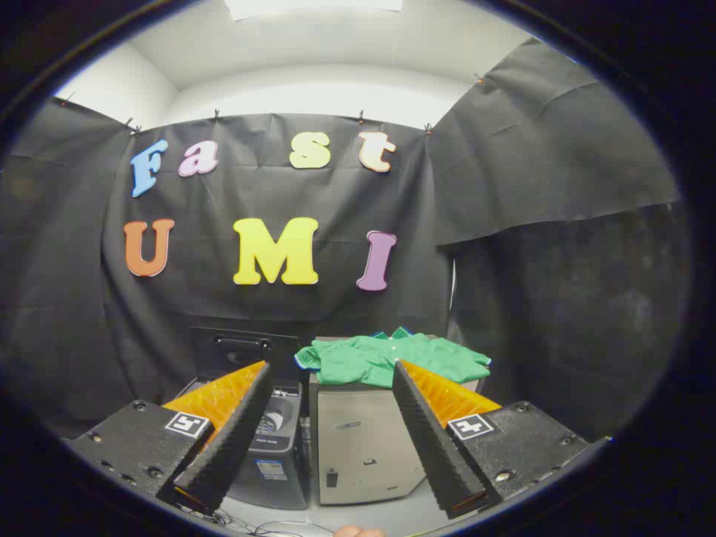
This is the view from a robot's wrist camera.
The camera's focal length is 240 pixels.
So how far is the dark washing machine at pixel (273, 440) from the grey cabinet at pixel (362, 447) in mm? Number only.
228
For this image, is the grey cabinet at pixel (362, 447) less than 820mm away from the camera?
Yes.
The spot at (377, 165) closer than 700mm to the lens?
No.
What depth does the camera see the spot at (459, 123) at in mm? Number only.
865
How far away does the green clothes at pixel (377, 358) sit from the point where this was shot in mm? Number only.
494
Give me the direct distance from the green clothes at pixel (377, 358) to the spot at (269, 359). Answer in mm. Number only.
361
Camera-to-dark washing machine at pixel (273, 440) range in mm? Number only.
428
